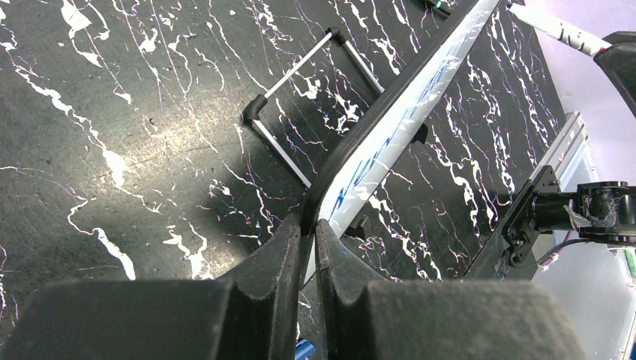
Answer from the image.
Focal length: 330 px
The marker located at column 559, row 30 lies at roughly 205 millimeters from the camera.
To reach the marker located at column 559, row 30, the hand has to go right.
